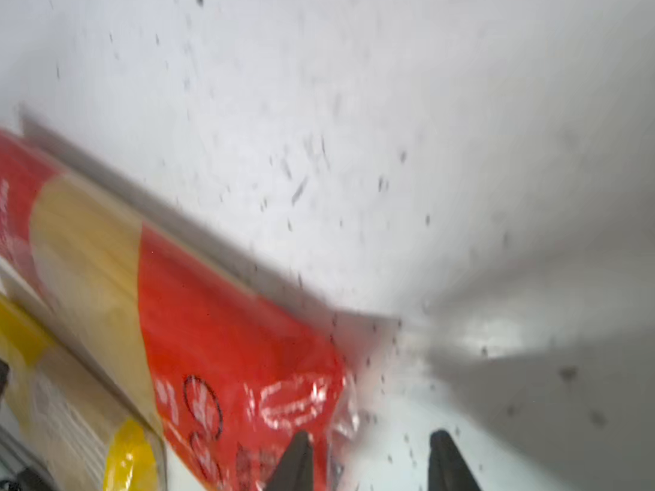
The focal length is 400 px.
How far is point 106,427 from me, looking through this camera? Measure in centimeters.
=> 23.8cm
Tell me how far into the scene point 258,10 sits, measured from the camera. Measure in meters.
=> 0.124m
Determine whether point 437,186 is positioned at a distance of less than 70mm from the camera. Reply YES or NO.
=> NO
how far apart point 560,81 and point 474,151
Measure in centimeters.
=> 2.2cm
